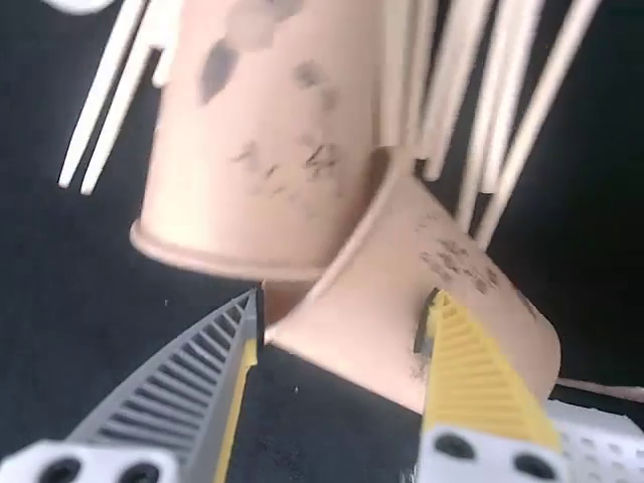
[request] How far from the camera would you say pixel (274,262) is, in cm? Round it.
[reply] 13cm.
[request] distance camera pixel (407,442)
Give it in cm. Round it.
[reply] 20cm.
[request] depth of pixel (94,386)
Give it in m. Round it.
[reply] 0.22m.
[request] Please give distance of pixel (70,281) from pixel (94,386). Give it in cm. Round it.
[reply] 5cm.
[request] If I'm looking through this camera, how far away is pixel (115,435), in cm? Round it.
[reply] 8cm.
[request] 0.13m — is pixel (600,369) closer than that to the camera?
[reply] No.
